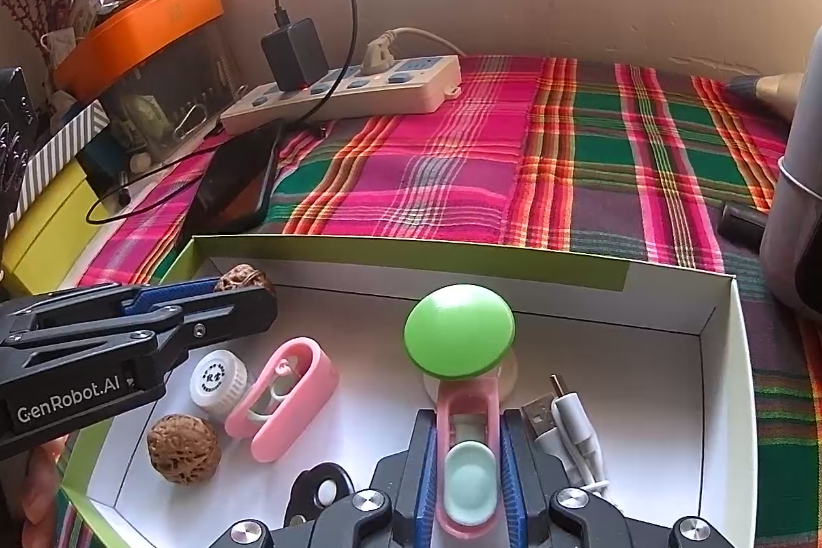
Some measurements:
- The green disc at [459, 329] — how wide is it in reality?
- 1.3 in.
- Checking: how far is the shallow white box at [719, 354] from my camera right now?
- 4.5 in.
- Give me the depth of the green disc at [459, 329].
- 4.7 in.
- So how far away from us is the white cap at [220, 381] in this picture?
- 5.3 in.
